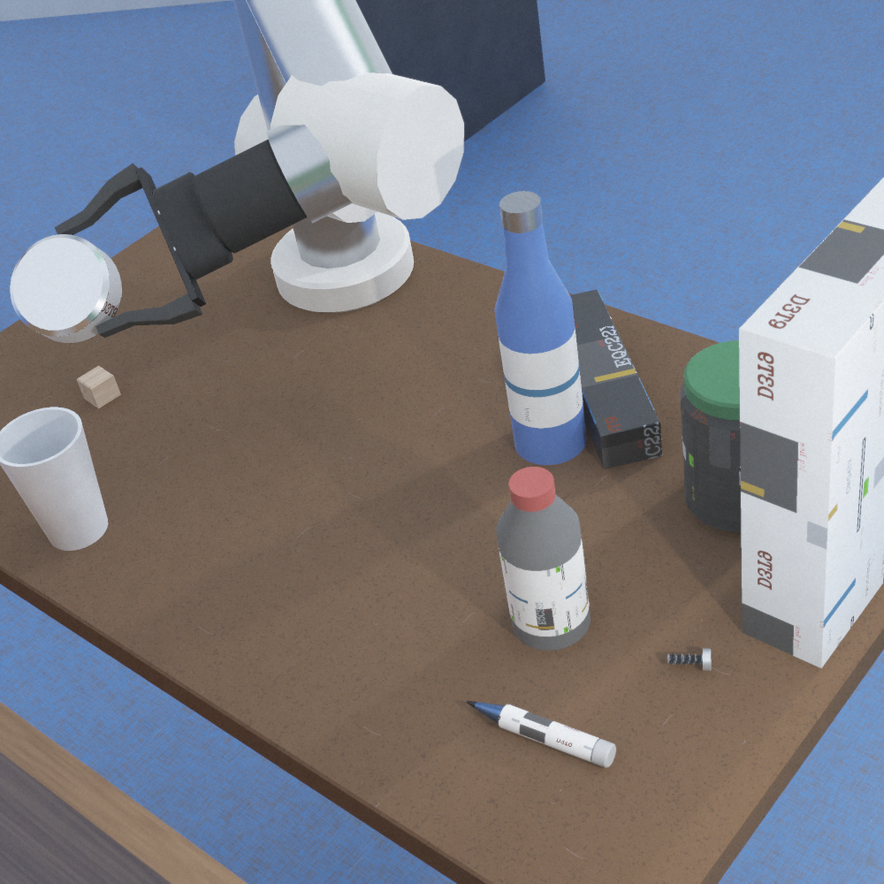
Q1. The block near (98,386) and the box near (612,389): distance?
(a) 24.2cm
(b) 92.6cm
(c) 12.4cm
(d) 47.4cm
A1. (d) 47.4cm

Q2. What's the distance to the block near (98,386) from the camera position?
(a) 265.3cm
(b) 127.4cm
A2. (b) 127.4cm

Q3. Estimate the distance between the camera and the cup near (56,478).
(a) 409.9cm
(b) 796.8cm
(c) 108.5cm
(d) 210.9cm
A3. (c) 108.5cm

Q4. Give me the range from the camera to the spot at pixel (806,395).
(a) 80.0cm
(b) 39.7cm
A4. (a) 80.0cm

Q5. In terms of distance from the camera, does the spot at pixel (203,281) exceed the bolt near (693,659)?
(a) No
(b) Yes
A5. (b) Yes

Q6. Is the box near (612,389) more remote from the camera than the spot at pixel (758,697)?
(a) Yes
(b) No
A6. (a) Yes

